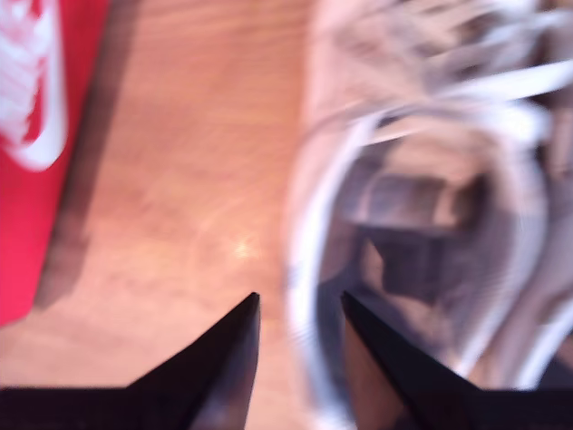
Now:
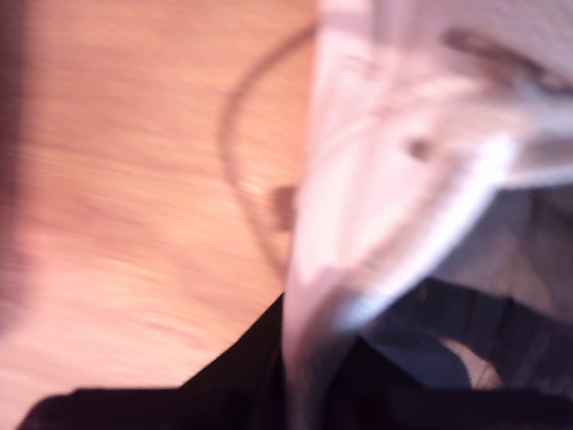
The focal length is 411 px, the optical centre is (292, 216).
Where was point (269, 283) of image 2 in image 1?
[266, 259]
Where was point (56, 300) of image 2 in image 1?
[105, 274]
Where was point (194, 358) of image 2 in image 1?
[205, 320]
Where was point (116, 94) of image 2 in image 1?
[175, 128]
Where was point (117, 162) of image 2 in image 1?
[169, 172]
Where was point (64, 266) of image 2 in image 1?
[117, 246]
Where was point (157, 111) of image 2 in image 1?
[201, 139]
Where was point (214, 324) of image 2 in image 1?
[224, 291]
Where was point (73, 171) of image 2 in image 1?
[136, 177]
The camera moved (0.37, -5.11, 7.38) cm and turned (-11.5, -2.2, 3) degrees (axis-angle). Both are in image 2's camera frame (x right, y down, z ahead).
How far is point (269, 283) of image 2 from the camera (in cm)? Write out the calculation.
Match in image 1: (266, 259)
Lens distortion: small
Without the rotation = (266, 259) rotated by (11.5, 2.2, -3) degrees = (282, 177)
Shift in y = 177 - 283 = -106 px
Pixels from centre = 177 - 216 = -39 px
Depth = (focal length × move down - pixels from centre × move ahead) / shift = (411 × (-5.11) - (-39) × 7.38) / (-106) = (-2100.21 - (-287.82)) / (-106) = -1812.39 / (-106) = 17.1 cm
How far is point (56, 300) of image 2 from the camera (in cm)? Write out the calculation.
Match in image 1: (105, 274)
Lens distortion: small
Without the rotation = (105, 274) rotated by (11.5, 2.2, -3) degrees = (127, 200)
Shift in y = 200 - 300 = -100 px
Pixels from centre = 200 - 216 = -16 px
Depth = (focal length × move down - pixels from centre × move ahead) / shift = (411 × (-5.11) - (-16) × 7.38) / (-100) = (-2100.21 - (-118.08)) / (-100) = -1982.13 / (-100) = 19.8 cm
